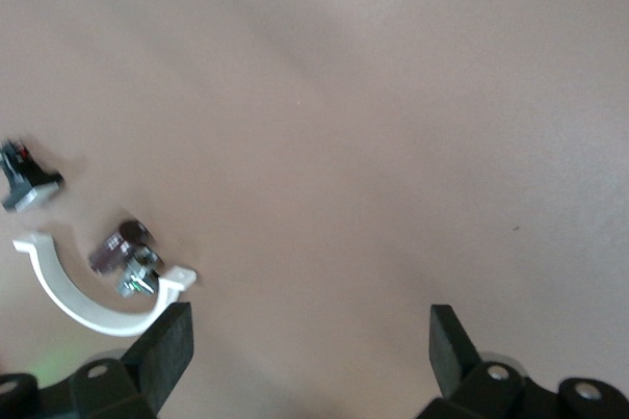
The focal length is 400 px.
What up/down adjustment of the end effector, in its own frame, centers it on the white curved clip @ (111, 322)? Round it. 12cm down
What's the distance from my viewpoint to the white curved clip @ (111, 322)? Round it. ~44cm
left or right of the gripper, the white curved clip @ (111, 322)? left
